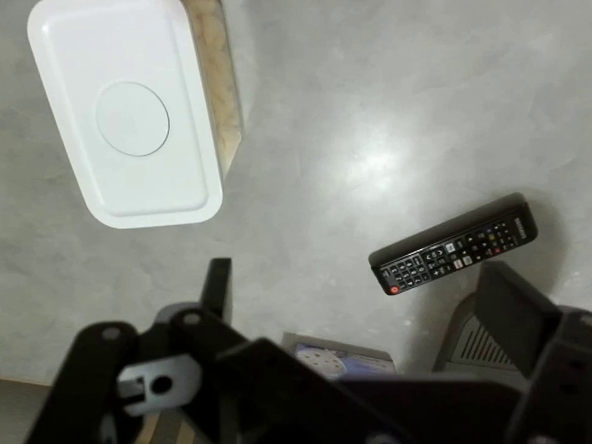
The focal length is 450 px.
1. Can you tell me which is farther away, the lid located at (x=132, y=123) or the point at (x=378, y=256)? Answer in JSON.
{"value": "point at (x=378, y=256)"}
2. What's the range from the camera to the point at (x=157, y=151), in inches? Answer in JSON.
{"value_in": 12.2}
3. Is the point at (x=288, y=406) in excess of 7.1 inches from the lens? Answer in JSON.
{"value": false}
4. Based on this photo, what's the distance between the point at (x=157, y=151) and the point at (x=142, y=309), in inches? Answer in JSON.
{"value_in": 13.4}
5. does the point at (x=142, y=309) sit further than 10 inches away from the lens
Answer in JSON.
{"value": true}
